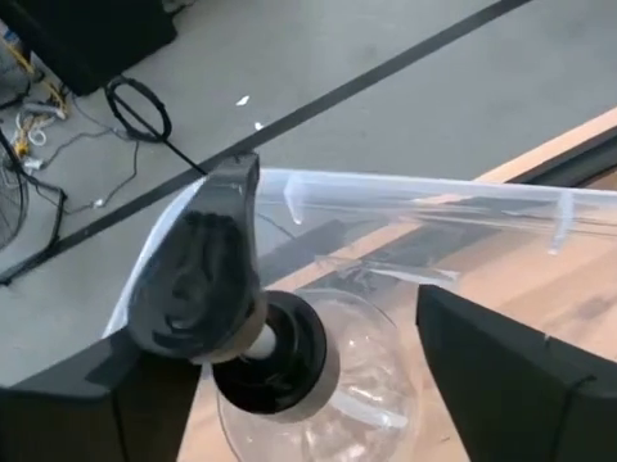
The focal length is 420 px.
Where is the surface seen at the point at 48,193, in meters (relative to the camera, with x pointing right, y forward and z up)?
(-1.125, 1.711, 0.164)

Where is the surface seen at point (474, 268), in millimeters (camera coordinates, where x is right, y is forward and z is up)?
(105, 272, -24)

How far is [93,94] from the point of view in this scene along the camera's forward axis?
1988 mm

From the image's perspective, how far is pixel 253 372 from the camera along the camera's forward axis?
95 millimetres

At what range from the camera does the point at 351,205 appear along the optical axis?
14.4 centimetres

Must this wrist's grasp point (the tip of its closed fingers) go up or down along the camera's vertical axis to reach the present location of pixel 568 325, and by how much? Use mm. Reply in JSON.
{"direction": "down", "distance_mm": 33}

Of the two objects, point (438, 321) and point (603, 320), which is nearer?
point (438, 321)

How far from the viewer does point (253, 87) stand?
5.583ft

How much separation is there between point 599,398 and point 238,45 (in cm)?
203.0

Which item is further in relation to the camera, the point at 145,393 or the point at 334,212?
the point at 334,212

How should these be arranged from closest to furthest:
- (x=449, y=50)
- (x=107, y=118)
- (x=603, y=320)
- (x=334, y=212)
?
1. (x=334, y=212)
2. (x=603, y=320)
3. (x=449, y=50)
4. (x=107, y=118)

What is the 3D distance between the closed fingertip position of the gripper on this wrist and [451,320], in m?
0.04

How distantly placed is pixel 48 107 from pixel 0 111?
1.189 feet

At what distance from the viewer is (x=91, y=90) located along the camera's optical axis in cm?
197.7

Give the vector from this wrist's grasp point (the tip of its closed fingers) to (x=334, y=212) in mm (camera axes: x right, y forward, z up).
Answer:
(7, 38, 27)

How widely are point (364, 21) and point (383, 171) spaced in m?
0.75

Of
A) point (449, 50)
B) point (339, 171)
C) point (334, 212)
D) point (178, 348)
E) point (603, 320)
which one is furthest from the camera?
point (449, 50)

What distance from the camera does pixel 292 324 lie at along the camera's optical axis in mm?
99

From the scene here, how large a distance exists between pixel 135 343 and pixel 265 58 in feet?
6.12

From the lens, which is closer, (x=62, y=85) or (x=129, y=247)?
(x=129, y=247)

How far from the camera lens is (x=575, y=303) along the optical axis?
0.25 metres

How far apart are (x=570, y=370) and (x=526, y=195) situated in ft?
0.23

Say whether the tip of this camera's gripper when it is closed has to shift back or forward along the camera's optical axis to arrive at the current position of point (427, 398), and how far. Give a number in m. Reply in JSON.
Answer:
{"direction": "forward", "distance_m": 0.132}

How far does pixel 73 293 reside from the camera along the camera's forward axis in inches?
56.76

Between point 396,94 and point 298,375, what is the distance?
1515 mm

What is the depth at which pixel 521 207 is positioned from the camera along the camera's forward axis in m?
0.12

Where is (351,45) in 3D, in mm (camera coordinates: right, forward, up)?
(166, 1662, 734)
